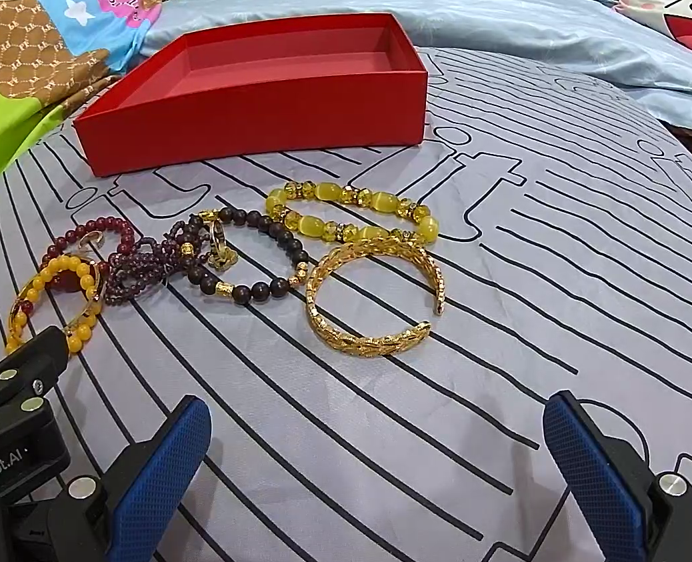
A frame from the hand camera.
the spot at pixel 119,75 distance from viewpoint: 51.1 centimeters
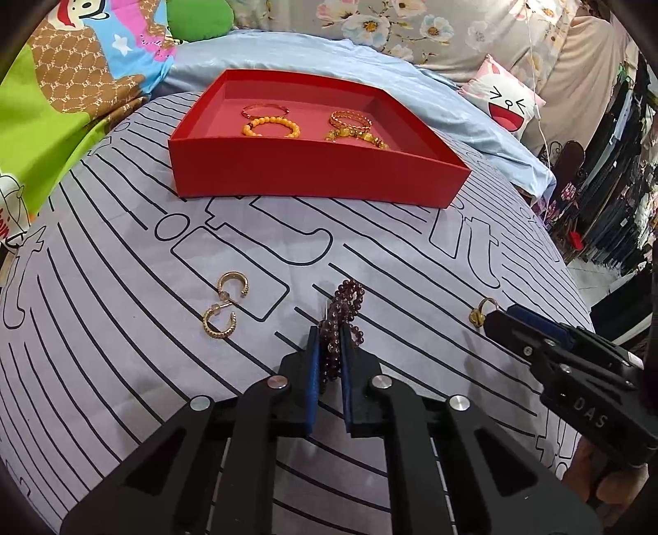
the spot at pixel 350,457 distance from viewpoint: 9.6 centimeters
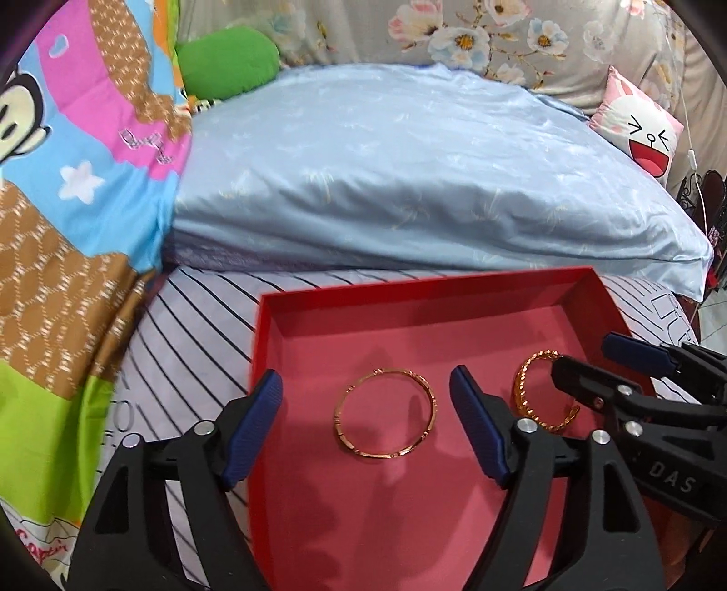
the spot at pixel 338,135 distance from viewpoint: 32.1 centimeters
